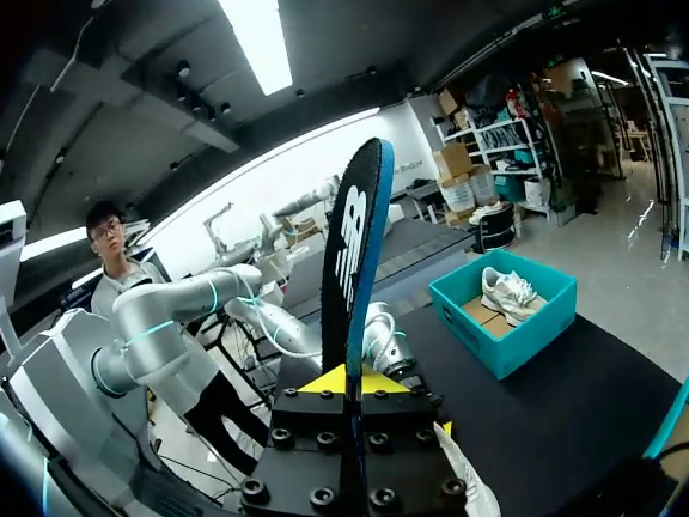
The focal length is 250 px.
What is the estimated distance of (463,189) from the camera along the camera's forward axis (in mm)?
2540

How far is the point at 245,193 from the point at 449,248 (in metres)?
4.135

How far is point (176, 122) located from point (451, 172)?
3306mm

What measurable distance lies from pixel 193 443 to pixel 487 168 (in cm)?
438.5

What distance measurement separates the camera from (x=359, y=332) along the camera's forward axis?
0.096m

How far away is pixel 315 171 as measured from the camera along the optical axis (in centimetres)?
448.2

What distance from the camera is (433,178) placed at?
15.287ft

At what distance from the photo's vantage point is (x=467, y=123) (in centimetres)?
354.5

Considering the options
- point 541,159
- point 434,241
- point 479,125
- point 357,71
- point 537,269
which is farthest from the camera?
point 357,71

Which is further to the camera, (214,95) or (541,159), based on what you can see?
(214,95)

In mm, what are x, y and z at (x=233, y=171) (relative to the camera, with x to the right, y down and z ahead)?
(-2096, -1658, 4243)

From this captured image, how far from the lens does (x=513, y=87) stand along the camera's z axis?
2.001 metres

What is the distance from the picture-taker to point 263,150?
4290 millimetres

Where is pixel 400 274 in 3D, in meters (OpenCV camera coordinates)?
(0.307, 0.088, 1.365)

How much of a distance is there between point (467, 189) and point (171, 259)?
5497mm

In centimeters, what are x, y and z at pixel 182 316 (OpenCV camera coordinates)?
(-35.1, 11.9, 45.0)

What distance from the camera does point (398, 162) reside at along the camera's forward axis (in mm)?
4535

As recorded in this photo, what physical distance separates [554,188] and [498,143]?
1158mm

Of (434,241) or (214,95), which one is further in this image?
(214,95)

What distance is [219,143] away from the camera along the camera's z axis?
141.36 inches

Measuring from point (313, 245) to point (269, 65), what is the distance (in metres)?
3.349

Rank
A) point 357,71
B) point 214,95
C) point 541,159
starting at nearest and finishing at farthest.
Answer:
point 541,159 < point 214,95 < point 357,71

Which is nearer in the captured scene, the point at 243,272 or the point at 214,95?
the point at 243,272
